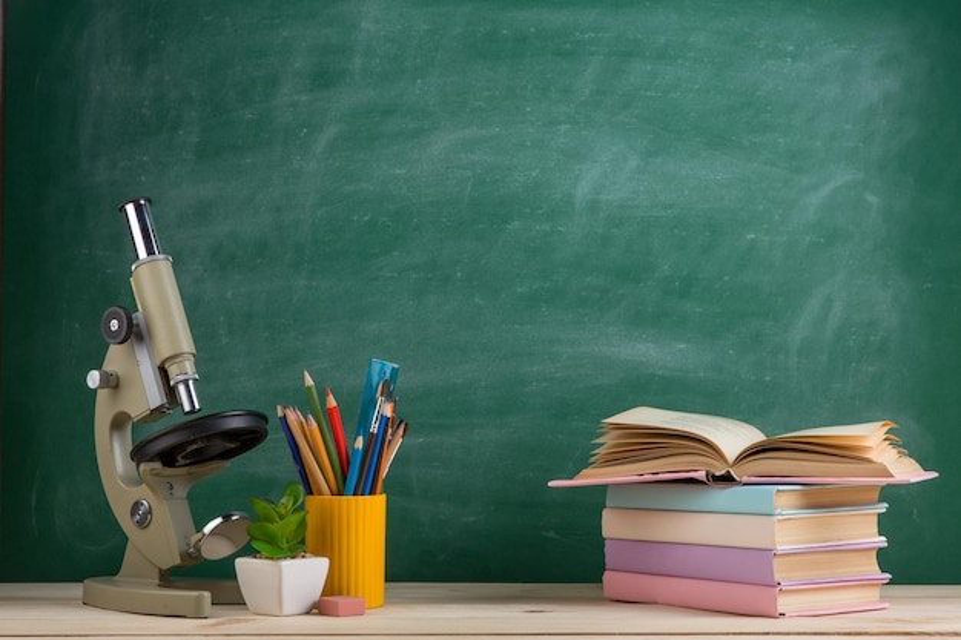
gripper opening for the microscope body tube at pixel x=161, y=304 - 0.03 m
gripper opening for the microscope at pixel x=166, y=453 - 0.12 m
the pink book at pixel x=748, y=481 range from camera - 1.40 m
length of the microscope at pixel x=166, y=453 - 0.30 m
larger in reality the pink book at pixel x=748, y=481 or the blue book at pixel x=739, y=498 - The pink book
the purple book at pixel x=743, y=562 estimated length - 0.20 m
